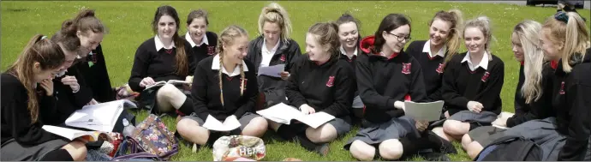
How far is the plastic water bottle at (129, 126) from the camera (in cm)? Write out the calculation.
Edges: (125, 118), (125, 135)
Actual size: about 15.3 cm
Apparent size = 135 - 118 = 17 px
Focal length: about 610 px
Depth = focal length * actual size / apparent size = 610 * 15.3 / 17 = 549.0 cm
